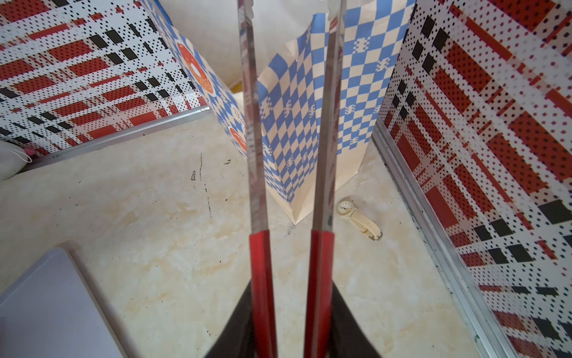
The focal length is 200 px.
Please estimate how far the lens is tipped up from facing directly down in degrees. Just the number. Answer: 26
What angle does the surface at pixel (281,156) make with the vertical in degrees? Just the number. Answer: 2
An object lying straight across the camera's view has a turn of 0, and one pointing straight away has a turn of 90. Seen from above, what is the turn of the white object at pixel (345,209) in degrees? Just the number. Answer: 52
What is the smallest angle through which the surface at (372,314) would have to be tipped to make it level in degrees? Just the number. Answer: 0
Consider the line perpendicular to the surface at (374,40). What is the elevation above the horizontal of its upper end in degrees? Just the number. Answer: 2
